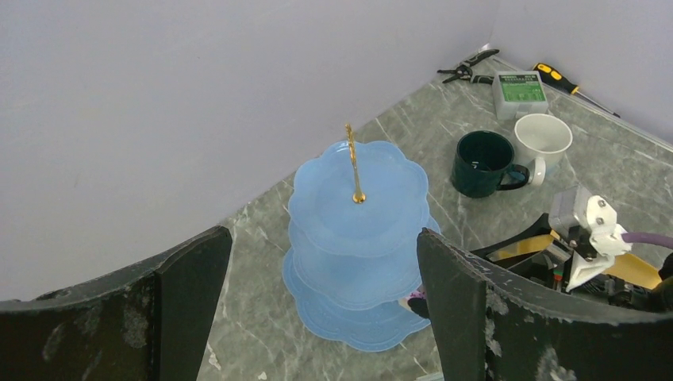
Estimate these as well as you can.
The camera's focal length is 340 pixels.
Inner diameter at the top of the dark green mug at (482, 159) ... 8.2cm
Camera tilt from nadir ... 35 degrees
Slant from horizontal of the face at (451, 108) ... 0 degrees
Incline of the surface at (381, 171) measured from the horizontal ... 10 degrees
